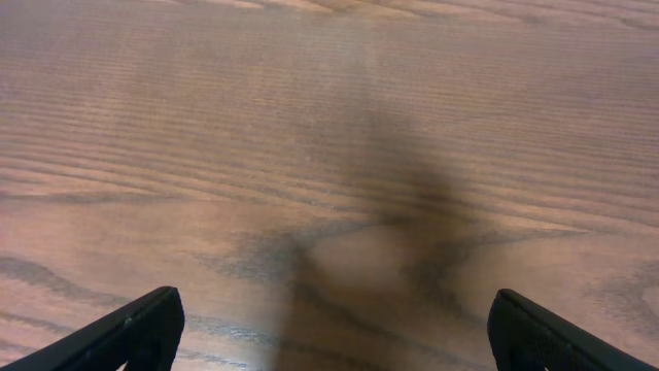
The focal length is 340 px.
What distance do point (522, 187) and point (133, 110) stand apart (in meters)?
0.27

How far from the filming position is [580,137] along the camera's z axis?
0.745ft

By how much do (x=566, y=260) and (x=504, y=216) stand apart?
0.04 metres

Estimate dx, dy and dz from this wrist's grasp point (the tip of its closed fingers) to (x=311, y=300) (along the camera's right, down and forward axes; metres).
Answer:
(-0.011, 0.029, 0.089)

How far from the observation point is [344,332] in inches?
6.97

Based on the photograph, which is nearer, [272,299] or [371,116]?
[272,299]

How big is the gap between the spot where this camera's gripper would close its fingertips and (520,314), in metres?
0.05

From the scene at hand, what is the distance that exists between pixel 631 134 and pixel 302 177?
229 mm

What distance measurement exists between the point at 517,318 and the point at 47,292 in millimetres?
233

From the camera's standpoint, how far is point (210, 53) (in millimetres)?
263

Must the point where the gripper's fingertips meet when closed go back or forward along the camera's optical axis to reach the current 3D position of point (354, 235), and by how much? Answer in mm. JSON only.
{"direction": "forward", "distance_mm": 104}

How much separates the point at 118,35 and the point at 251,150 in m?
0.17

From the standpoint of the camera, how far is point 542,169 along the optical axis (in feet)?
0.71

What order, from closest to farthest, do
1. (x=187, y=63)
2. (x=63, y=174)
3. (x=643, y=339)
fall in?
1. (x=643, y=339)
2. (x=63, y=174)
3. (x=187, y=63)

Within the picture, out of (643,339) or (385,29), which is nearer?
(643,339)

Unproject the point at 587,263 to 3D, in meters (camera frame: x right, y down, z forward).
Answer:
(0.148, 0.044, 0.191)

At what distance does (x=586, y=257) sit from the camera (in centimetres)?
19.3

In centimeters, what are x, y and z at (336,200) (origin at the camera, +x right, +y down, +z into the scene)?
(0.2, 0.9, 20.9)

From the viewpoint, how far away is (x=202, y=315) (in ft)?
0.59

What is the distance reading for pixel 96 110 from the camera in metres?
0.24

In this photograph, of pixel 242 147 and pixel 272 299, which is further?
pixel 242 147

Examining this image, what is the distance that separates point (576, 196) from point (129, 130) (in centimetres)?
30.1

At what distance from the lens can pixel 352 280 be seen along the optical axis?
188 mm

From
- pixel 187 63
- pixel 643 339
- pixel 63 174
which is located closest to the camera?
pixel 643 339

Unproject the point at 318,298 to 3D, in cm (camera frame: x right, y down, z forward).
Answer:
(-0.8, 6.2, 18.4)

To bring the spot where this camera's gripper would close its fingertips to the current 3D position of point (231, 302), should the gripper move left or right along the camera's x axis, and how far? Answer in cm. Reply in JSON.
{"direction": "left", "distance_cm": 5.5}

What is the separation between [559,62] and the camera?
0.842 ft
